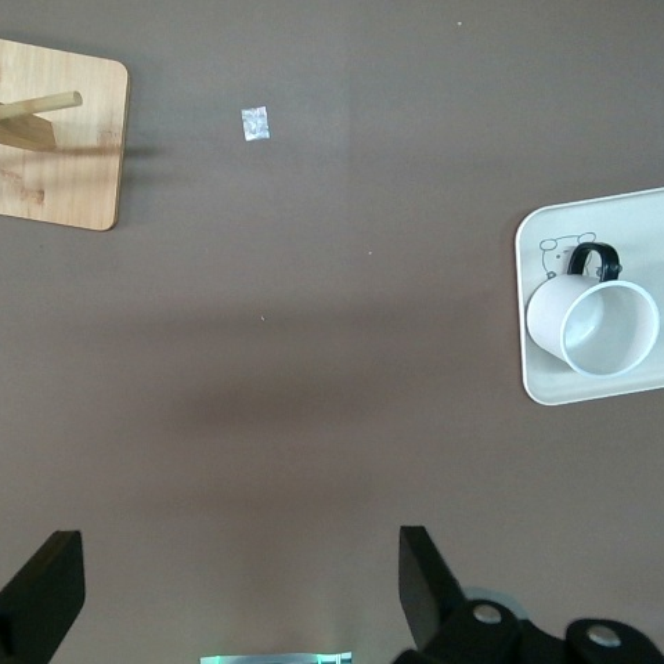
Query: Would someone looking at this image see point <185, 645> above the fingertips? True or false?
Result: false
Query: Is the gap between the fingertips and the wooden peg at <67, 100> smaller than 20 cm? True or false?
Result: false
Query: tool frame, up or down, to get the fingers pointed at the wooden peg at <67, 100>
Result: up
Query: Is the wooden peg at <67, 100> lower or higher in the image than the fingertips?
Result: higher
